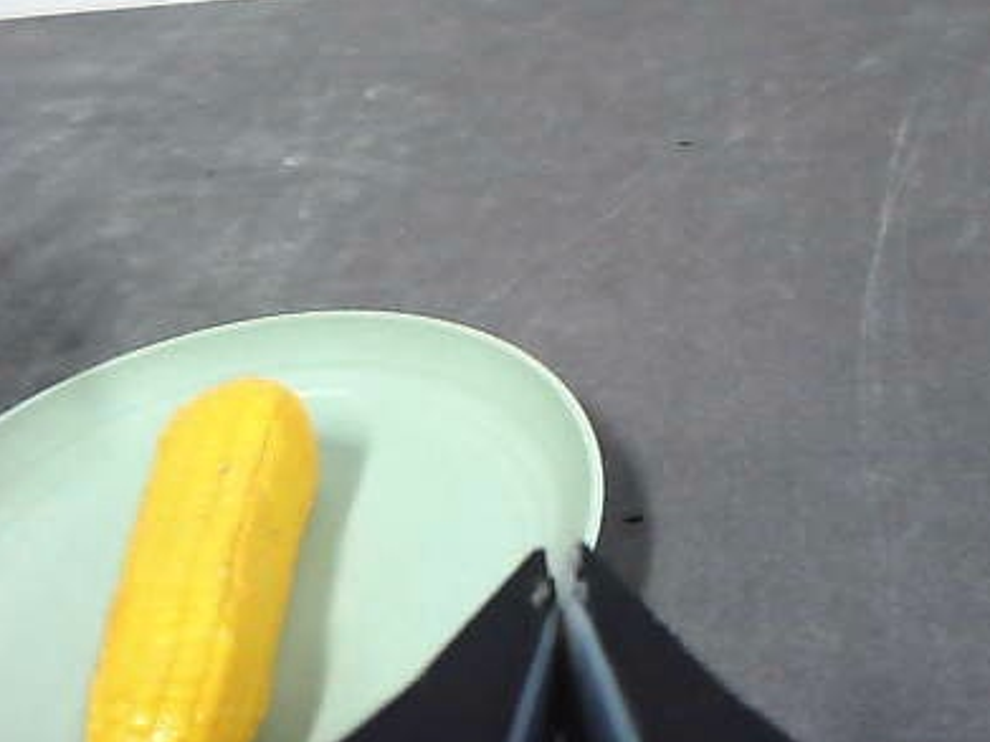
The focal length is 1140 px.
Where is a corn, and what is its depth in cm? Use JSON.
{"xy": [183, 677], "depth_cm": 23.7}
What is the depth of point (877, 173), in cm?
45.8
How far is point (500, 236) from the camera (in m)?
0.457
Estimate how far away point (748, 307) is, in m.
0.390
